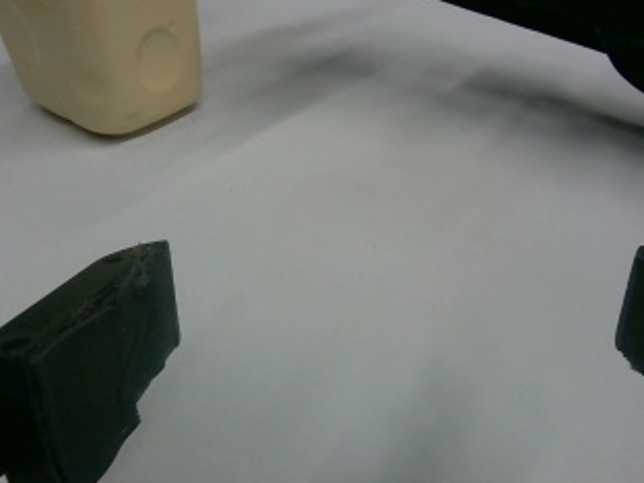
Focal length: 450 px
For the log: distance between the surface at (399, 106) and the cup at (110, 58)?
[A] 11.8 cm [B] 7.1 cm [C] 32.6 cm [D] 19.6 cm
[D]
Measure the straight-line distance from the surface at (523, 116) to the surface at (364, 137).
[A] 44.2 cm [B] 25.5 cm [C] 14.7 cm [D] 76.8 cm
[C]
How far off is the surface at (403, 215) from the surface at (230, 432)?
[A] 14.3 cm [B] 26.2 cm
[A]
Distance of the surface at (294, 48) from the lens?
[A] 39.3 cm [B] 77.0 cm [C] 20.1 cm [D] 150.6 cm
[A]
